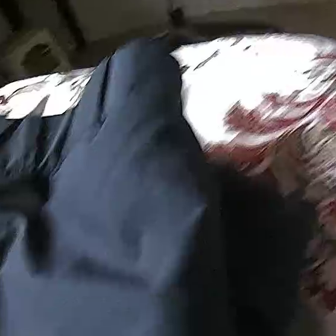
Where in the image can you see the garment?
(27,269)

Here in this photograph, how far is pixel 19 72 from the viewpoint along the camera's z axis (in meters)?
1.417

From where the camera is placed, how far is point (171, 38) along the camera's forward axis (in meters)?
1.116

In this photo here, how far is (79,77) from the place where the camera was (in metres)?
0.429

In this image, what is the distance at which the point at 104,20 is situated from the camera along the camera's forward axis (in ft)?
5.912

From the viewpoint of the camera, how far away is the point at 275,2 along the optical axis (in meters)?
1.602

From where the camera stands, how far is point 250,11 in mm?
1606

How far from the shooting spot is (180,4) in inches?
66.79

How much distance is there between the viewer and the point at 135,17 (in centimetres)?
177.1
